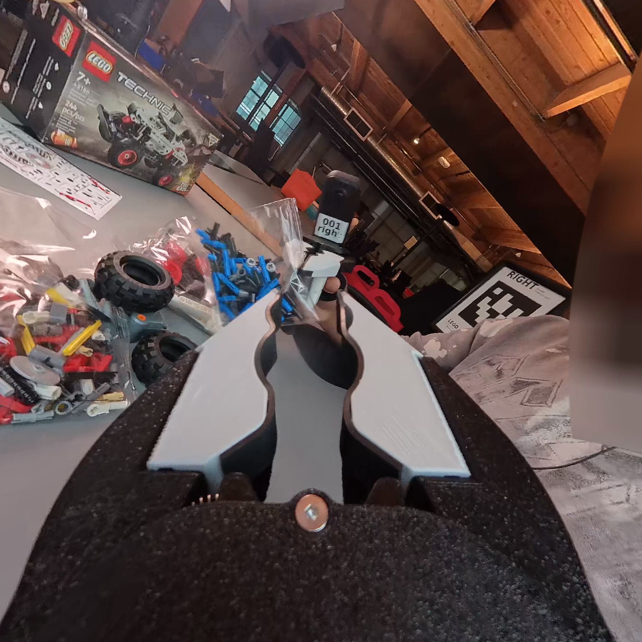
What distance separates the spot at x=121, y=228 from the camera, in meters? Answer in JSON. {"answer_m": 0.345}
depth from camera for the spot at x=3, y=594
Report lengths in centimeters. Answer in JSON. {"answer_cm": 10.4}
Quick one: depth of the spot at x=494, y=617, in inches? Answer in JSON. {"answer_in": 1.6}
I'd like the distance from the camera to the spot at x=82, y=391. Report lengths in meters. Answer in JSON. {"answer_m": 0.164}
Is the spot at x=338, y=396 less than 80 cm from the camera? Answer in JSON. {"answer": true}
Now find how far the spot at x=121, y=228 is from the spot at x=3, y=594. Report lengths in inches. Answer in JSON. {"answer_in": 13.6}
